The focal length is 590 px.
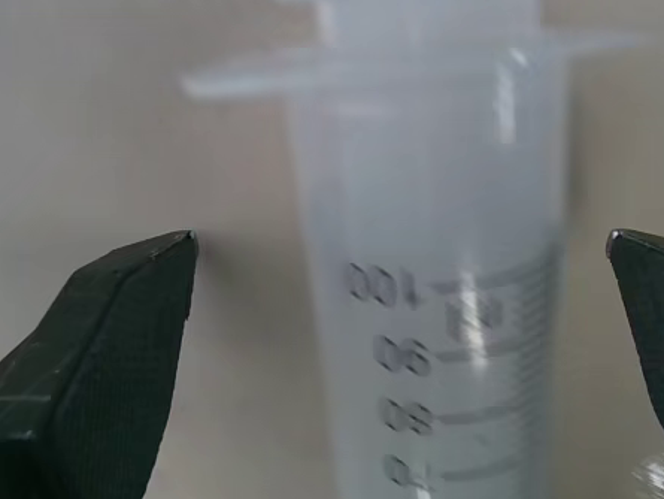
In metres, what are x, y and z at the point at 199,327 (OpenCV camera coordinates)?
(-0.022, 0.013, 0.101)

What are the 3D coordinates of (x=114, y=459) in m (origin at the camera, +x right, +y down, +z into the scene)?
(-0.025, 0.024, 0.070)

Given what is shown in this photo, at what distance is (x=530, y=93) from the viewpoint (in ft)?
0.249

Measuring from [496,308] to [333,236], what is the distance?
0.024 m

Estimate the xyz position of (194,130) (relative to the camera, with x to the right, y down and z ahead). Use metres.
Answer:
(-0.021, -0.018, 0.092)

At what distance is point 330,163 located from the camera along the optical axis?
0.261 feet

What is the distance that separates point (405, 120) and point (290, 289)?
3.7cm

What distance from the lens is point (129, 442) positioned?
74mm

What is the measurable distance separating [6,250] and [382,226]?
0.204 ft

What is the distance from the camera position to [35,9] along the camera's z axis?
0.087 m

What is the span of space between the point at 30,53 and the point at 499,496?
3.79 inches

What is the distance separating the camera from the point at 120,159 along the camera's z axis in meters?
0.093

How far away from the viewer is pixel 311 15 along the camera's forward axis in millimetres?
87

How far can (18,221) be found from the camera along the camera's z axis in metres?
0.096

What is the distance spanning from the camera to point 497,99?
0.245ft

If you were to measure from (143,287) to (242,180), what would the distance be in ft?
0.081

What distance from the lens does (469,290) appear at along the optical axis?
0.255ft

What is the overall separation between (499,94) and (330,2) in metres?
0.030
